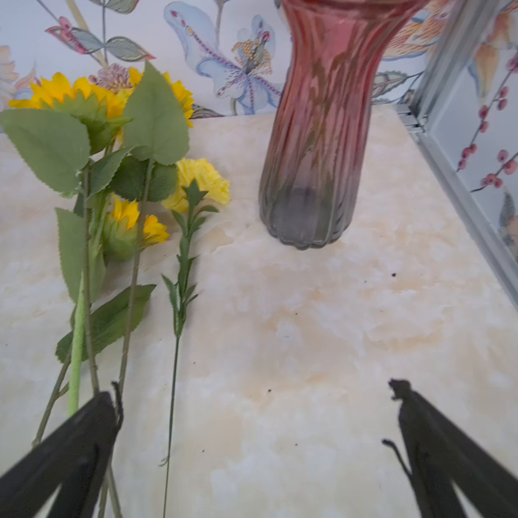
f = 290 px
### Moving the stem at column 54, row 396 away from the photo's centre by pushing: which side is the pusher on, right or left?
right

### If I tell a helper to swap the stem at column 54, row 396 with the yellow pompom flower at column 194, row 169, in which direction would they carry the yellow pompom flower at column 194, row 169 across the image, right or left?
left

### Scanning the gripper right-to-left across the camera view, does it line up with the vase at column 341, row 33 after or before crossing where it is now?
before

### A speaker who always confuses left and right asks for 'the right one' of the vase at column 341, row 33 and the yellow pompom flower at column 194, row 169 in this picture. Which do they actually want, the vase at column 341, row 33 or the yellow pompom flower at column 194, row 169?
the yellow pompom flower

### A curtain is lowered over the photo from its top edge. Which of the yellow pompom flower at column 194, row 169 or the stem at column 54, row 396 gets covered first?
the yellow pompom flower

